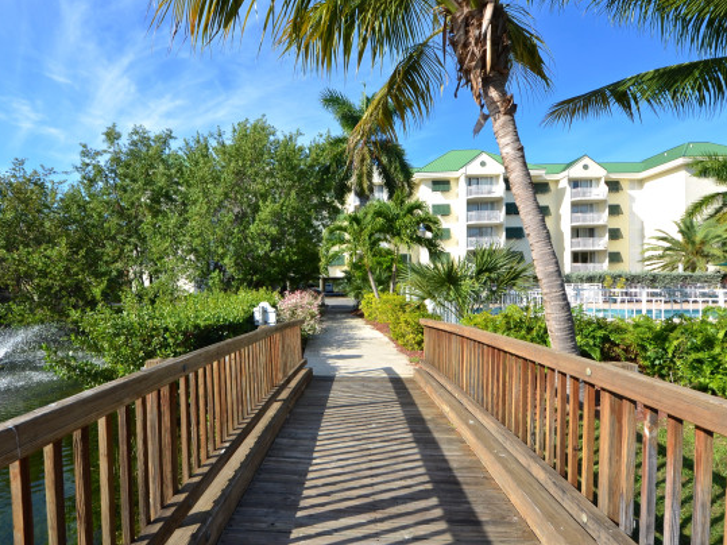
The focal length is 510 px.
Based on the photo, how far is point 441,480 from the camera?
12.9 feet

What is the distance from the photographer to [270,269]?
2250 cm

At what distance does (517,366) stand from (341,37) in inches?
165

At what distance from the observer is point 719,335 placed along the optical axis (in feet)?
23.9

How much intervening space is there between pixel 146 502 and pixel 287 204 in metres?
20.5

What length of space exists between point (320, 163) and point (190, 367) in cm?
2507

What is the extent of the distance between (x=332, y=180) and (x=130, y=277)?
41.9 ft

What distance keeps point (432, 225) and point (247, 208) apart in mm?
8270

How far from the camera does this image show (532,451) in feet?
11.8

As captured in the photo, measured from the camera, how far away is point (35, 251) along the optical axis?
16.7m

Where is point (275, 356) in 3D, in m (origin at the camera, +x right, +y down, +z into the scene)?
(-1.09, 1.03, 6.16)

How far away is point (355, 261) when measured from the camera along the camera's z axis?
922 inches

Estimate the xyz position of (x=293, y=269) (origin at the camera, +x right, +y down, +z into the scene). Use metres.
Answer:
(-3.44, -0.17, 24.24)

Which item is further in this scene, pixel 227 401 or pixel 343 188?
pixel 343 188

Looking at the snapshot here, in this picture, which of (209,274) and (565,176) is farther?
(565,176)

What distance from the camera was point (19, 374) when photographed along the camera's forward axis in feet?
38.6

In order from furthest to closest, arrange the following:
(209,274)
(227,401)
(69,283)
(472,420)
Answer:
(209,274)
(69,283)
(472,420)
(227,401)

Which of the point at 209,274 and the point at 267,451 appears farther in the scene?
the point at 209,274

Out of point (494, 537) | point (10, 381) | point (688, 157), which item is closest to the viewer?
point (494, 537)

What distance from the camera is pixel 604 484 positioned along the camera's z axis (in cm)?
267

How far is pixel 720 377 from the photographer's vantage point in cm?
730

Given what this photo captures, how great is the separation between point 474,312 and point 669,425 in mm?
10953

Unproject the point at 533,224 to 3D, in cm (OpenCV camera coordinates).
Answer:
(187, -53, 585)
